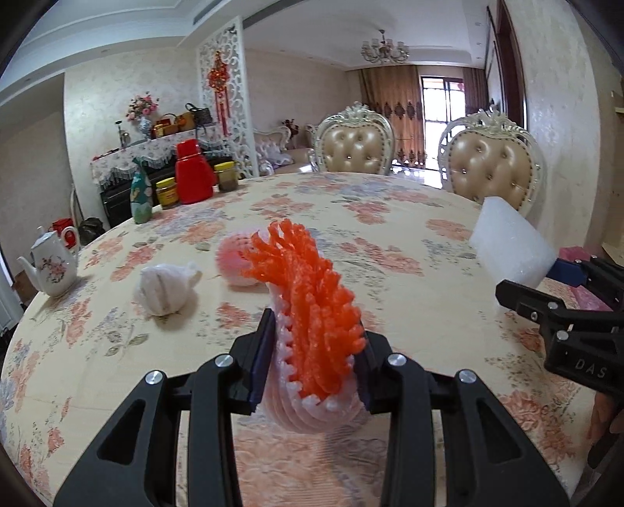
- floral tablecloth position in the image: (390, 218)
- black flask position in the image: Not in the image
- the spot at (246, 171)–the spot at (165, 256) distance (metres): 2.326
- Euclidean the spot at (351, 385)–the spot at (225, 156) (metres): 2.907
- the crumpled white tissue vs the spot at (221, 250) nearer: crumpled white tissue
